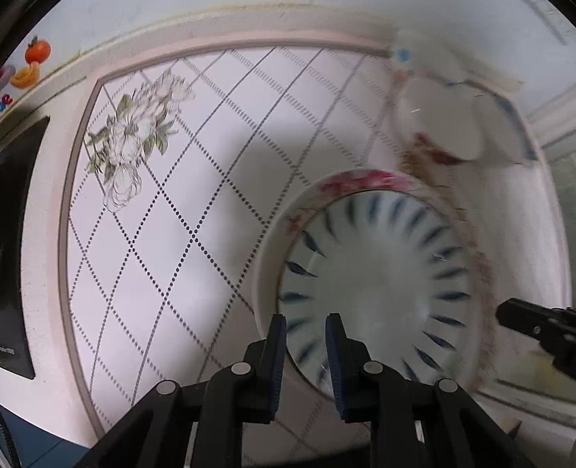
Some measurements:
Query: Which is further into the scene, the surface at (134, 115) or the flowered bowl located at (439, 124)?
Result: My answer is the surface at (134, 115).
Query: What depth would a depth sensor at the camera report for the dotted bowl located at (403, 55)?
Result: About 229 millimetres.
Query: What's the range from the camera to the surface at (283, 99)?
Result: Depth: 263 millimetres.
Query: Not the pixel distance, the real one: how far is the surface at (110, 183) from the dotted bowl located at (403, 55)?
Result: Estimated: 381 millimetres.
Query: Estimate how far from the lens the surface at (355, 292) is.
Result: It's about 208 millimetres away.
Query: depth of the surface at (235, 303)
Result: 213 millimetres, roughly.
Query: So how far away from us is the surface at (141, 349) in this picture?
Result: 194 millimetres, roughly.
